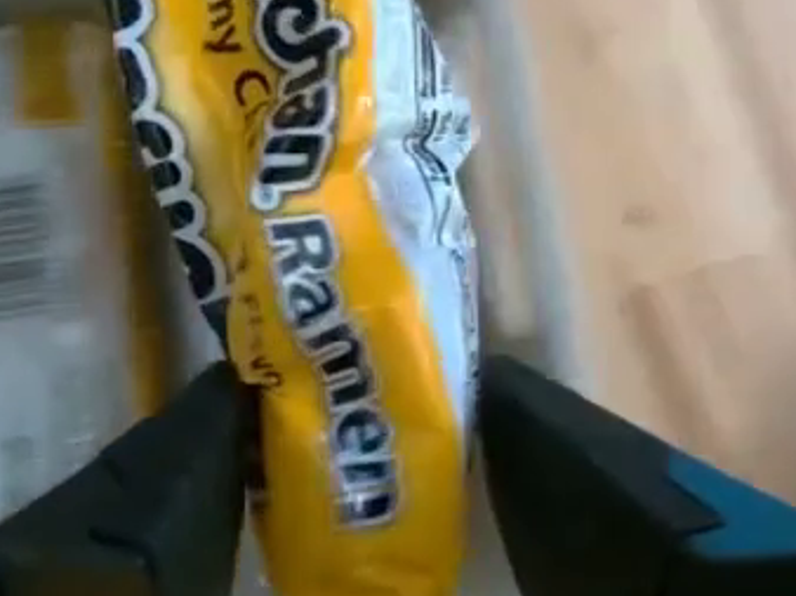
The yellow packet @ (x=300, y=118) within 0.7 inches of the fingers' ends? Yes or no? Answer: no
